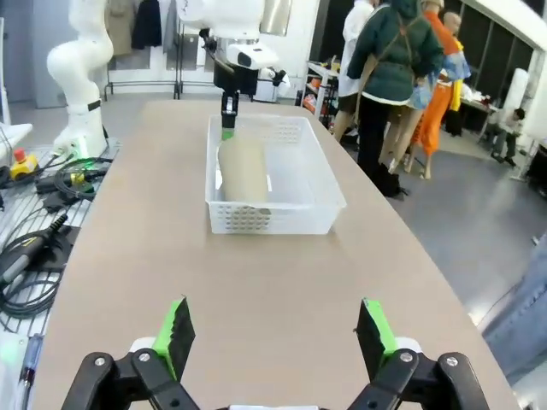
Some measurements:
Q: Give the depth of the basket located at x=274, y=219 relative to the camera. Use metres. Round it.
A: 0.5
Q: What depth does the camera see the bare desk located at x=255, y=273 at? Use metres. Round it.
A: 0.4
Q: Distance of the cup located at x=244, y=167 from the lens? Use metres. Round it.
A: 0.5
